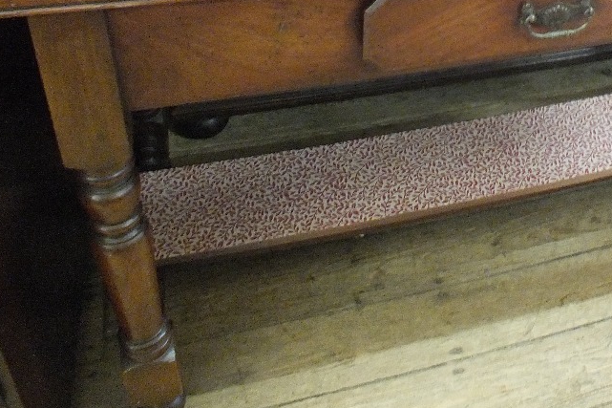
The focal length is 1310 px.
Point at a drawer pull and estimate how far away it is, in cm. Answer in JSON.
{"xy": [556, 18], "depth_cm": 170.2}
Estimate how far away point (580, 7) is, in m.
1.706
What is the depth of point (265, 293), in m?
2.227
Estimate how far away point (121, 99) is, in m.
1.605
